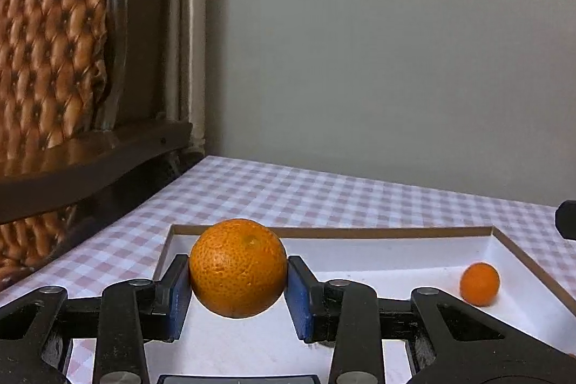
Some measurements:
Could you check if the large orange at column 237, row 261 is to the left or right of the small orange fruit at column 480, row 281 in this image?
left

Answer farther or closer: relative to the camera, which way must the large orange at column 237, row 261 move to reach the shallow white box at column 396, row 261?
farther

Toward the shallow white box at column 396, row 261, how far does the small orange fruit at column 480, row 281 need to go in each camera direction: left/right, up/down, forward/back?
6 cm left, 1 cm up, 6 cm forward

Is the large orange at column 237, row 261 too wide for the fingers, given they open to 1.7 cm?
yep

